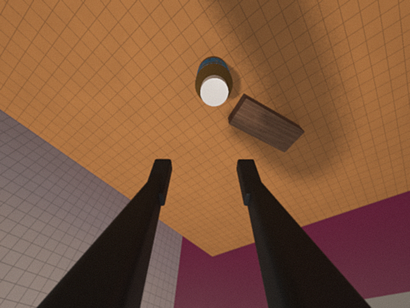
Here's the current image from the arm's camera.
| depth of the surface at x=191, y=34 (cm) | 24.4 |
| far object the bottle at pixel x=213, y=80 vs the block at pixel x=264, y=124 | block |
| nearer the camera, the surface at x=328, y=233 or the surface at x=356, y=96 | surface at x=356, y=96 |
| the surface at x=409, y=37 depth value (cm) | 24.1 |
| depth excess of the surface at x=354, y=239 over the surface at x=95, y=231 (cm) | 156.6 |
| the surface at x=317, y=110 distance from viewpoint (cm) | 30.2 |
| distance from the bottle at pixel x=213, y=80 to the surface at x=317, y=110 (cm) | 20.9 |
